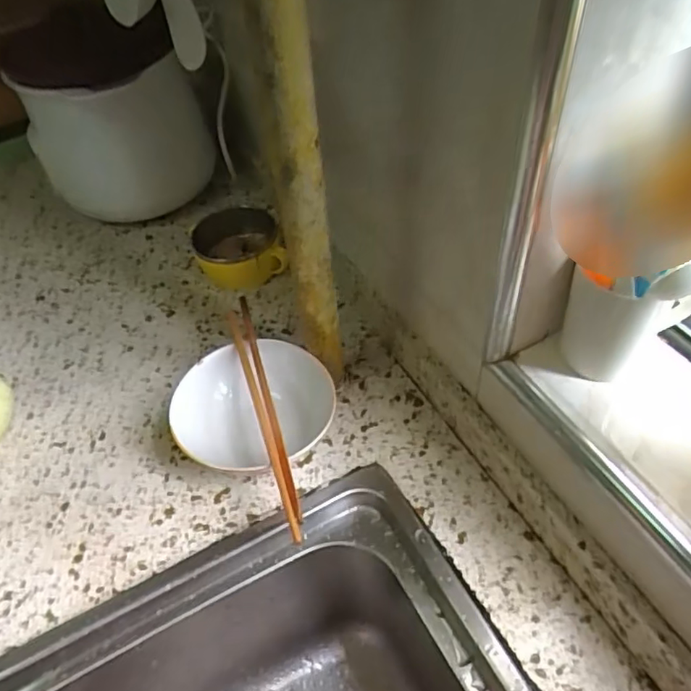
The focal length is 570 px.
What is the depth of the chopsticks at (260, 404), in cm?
47.1
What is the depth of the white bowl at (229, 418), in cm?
50.2
